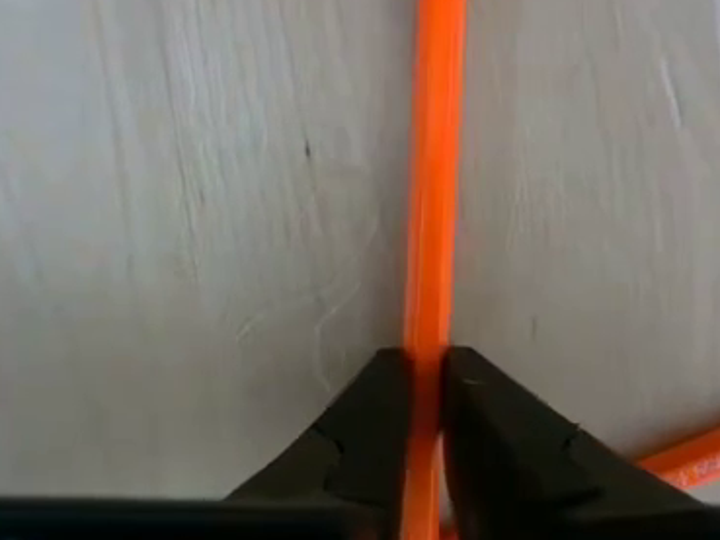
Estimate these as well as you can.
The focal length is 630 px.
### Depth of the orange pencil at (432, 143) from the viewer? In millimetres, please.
84 mm

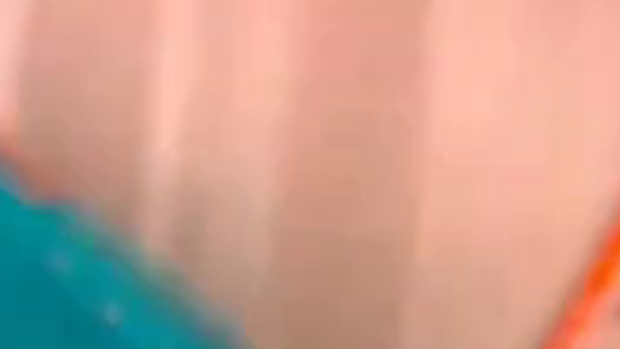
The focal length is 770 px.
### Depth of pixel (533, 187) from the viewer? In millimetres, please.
259 mm

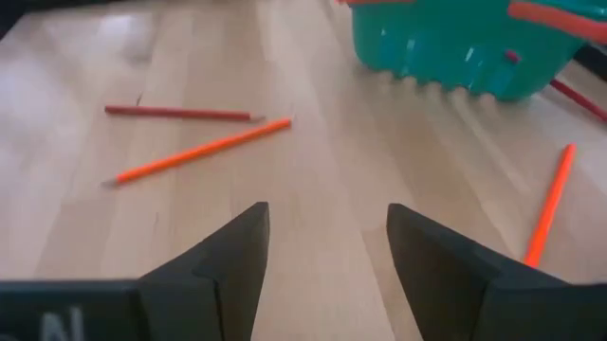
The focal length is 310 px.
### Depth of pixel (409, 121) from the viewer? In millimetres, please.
291 mm

